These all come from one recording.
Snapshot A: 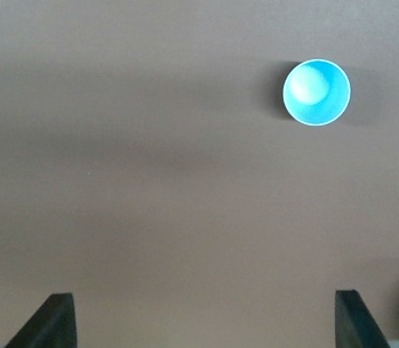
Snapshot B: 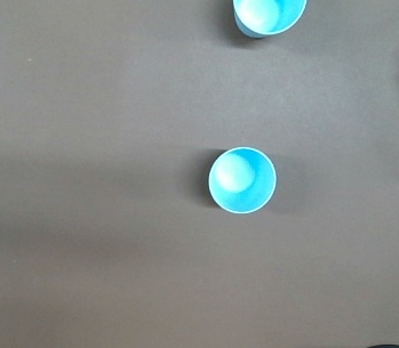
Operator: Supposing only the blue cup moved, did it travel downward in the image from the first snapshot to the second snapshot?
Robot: yes
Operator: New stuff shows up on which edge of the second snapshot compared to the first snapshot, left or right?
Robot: right
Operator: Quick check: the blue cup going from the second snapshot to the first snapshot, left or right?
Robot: right
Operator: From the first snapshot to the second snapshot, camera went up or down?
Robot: up
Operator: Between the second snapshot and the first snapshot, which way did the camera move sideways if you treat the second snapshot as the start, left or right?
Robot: left
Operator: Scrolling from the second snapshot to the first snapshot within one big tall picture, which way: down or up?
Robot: down
